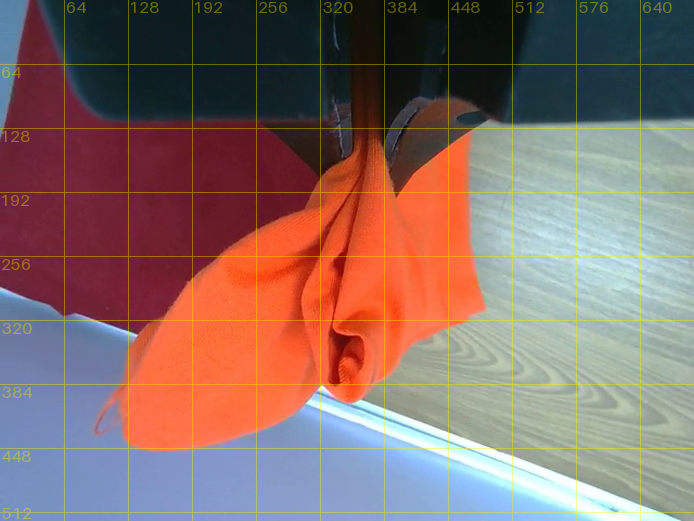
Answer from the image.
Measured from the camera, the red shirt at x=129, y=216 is 0.300m away.
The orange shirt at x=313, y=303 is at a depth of 0.110m.
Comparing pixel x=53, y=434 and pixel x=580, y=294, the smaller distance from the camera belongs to pixel x=53, y=434.
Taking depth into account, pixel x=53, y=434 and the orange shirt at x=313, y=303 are 0.187m apart.
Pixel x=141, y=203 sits 0.298m from the camera.
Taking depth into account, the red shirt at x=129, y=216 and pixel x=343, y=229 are 0.248m apart.
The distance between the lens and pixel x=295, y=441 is 0.278m.
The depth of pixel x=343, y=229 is 0.105m.
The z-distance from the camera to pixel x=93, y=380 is 0.263m.
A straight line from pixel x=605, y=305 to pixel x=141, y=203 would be 0.330m long.
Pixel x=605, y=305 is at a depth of 0.293m.
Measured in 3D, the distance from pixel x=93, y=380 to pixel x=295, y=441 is 0.132m.
